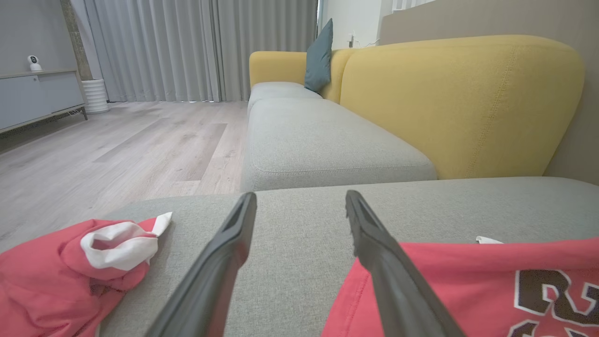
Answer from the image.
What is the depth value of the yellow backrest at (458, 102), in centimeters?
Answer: About 63 centimeters.
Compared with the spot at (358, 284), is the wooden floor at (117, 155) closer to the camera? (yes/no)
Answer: No
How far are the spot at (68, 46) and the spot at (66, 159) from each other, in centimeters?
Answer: About 190 centimeters, straight-line.
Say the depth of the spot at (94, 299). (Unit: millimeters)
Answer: Around 178 millimeters.
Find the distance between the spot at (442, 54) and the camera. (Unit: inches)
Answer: That's 28 inches.
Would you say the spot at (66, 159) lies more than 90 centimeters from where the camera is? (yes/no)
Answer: Yes
